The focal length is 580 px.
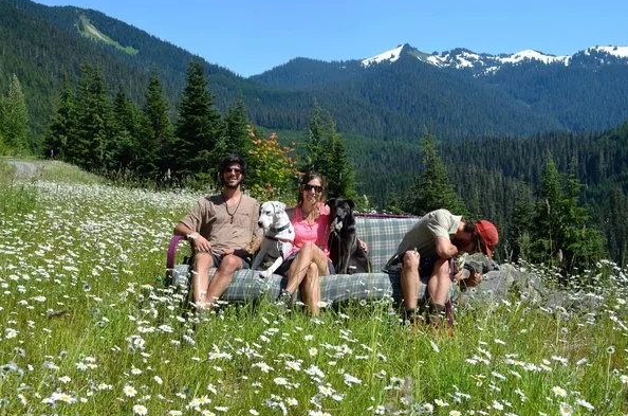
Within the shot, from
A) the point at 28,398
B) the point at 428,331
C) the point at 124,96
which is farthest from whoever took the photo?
the point at 124,96

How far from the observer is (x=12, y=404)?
2011mm

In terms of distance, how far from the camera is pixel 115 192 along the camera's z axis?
12.3m

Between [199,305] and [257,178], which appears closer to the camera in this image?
[199,305]

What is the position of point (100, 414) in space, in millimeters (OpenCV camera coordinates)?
(-852, 825, 2325)

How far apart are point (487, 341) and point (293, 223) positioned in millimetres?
2845

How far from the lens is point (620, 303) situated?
4.51 meters

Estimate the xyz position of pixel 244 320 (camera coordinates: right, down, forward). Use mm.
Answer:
(-496, 803, 4174)

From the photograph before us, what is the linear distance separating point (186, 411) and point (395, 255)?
12.6 ft

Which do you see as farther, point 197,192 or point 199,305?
point 197,192

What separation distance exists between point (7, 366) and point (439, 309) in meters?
3.64

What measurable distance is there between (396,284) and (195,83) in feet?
106

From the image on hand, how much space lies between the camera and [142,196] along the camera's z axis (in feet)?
39.7

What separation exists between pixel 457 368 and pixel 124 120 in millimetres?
47692

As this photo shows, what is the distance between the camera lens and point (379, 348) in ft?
12.1

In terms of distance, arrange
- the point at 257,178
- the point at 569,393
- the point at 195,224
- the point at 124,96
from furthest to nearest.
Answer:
the point at 124,96
the point at 257,178
the point at 195,224
the point at 569,393

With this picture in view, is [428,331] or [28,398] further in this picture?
[428,331]

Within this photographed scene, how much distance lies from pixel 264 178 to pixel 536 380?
21192 millimetres

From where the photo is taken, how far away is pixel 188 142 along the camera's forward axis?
3719 centimetres

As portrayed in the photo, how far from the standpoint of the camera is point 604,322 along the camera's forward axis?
4634 mm

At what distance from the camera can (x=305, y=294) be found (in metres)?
5.16

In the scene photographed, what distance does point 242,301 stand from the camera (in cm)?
520

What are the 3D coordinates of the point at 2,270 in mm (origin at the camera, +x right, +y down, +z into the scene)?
(-2192, 439, 4097)
